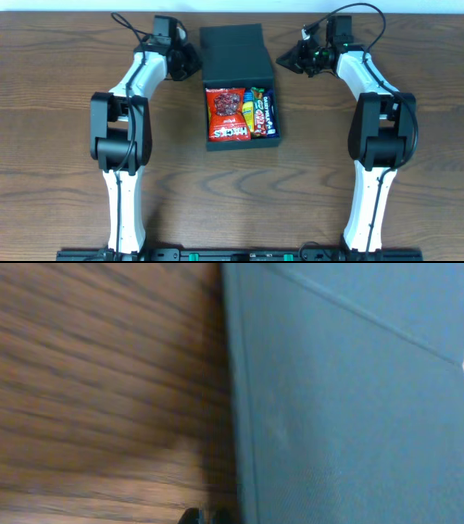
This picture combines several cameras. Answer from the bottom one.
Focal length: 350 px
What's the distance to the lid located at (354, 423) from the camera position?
The depth is 0.150m.
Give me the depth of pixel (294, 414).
The depth is 0.130m.
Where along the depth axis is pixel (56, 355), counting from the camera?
0.089m or so.
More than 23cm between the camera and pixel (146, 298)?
No.
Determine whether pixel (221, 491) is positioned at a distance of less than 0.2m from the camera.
Yes.
